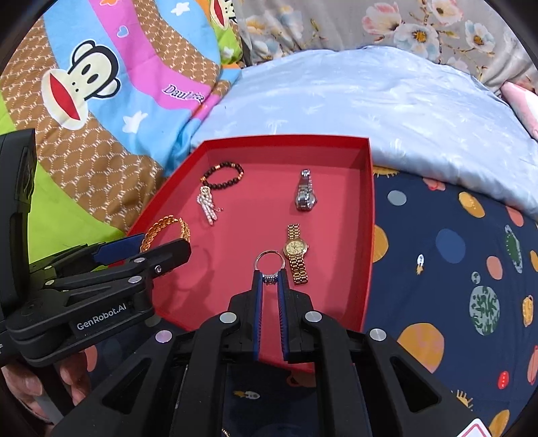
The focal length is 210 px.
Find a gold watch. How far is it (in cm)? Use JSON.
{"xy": [296, 254], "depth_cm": 18.8}
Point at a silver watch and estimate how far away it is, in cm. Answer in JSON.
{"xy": [305, 197], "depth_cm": 22.3}
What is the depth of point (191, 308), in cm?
18.3
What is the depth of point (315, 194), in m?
0.240
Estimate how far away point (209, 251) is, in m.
0.221
